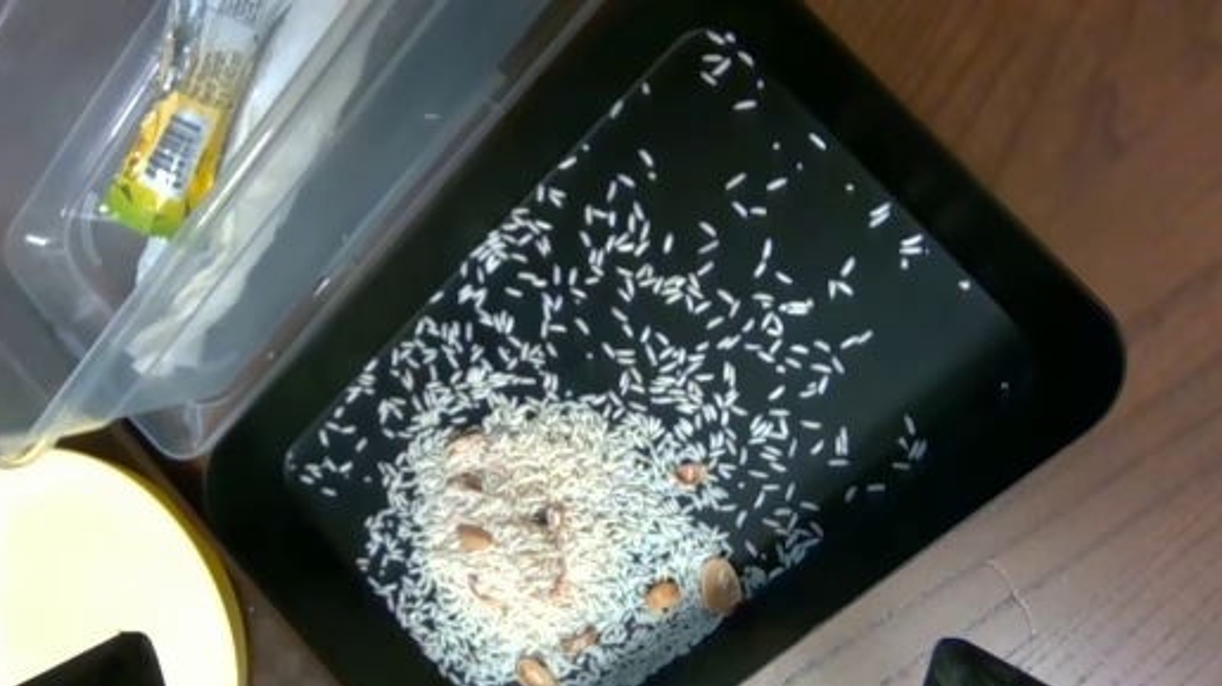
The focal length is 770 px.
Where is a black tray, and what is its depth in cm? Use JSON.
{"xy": [1038, 371], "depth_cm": 24.7}
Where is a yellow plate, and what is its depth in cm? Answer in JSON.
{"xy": [60, 559], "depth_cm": 36.6}
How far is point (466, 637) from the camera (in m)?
0.32
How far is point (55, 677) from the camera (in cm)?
8.2
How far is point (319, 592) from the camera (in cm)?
32.5
